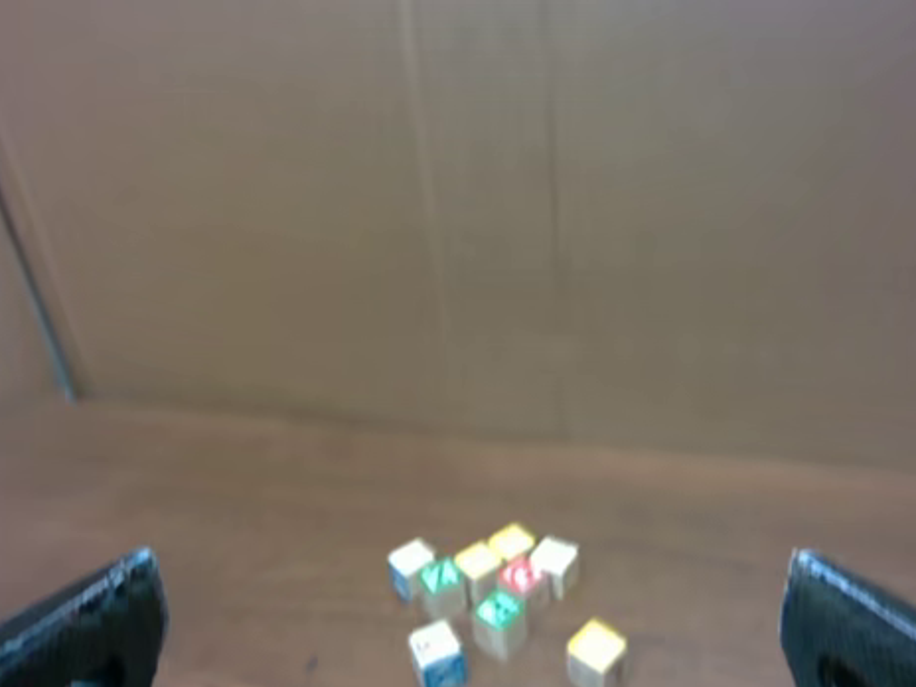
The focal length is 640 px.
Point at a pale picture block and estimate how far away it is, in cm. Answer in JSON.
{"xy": [433, 640], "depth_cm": 44.3}
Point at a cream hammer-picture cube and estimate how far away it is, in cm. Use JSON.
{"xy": [411, 555], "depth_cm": 53.1}
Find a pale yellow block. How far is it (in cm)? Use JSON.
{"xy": [512, 541], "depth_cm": 53.1}
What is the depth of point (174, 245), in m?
0.84
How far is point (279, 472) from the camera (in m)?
0.74
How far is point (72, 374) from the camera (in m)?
1.05
